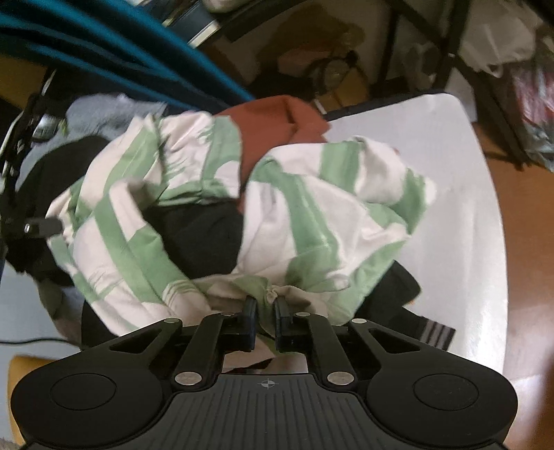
Now find how far point (x=432, y=155) is from point (x=318, y=355). In centimeters, please. A rough figure will do.
31 cm
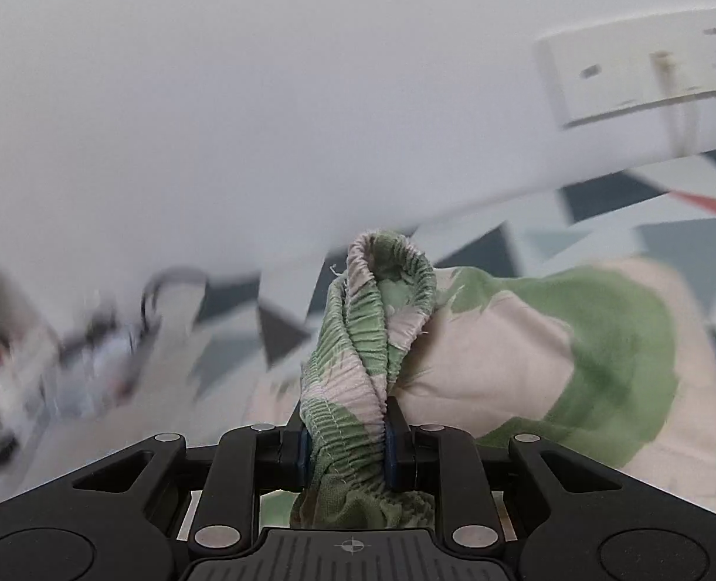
Now find how far point (x=301, y=177) is from point (x=576, y=466). In centimeters, please. A rough figure will do.
43 cm
